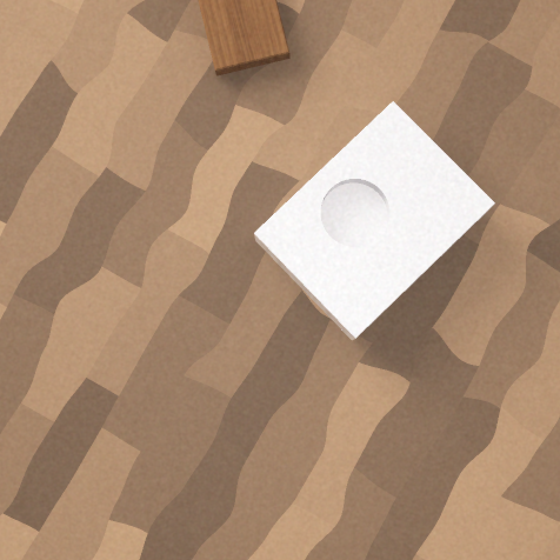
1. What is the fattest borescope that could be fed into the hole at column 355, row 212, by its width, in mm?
42 mm.
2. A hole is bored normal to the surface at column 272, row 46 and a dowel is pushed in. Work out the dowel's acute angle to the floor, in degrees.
90°.
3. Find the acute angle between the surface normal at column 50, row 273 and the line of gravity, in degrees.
0°.
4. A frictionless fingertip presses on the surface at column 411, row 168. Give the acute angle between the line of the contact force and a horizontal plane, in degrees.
90°.
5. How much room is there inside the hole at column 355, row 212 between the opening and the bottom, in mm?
13 mm.
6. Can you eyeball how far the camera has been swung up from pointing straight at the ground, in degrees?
6°.
